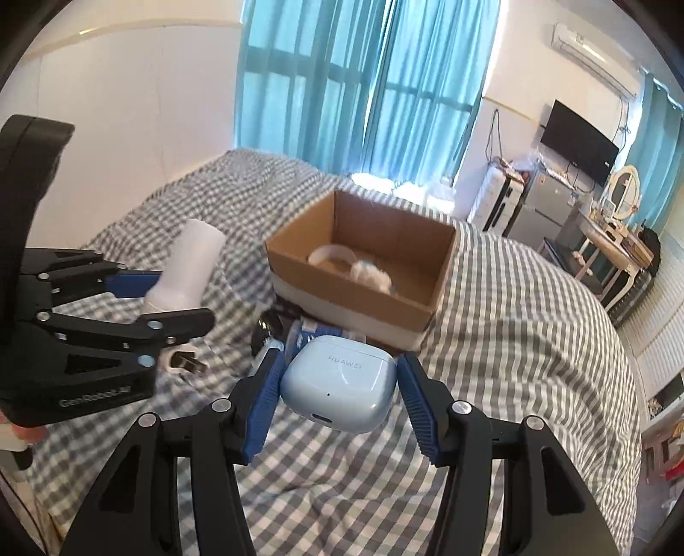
the surface at <336, 226> camera depth: 0.482 m
the surface at <333, 217>/the surface at <474, 319> farther from lens: The surface at <333, 217>
the surface at <190, 432> camera range: 0.063 m
distance from camera to the surface at <472, 182>: 2.017 m
the surface at <160, 198> range from camera: 0.470 m
range to the surface at <166, 259>: 0.382 m
